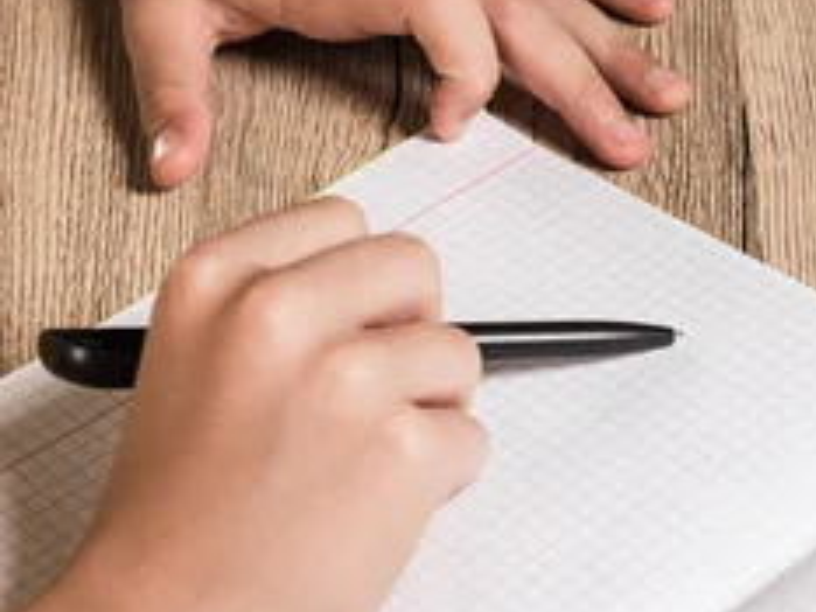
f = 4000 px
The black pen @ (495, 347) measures 0.4 inches across.
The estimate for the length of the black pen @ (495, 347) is 5.5 inches.
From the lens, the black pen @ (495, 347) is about 35.5 inches away.
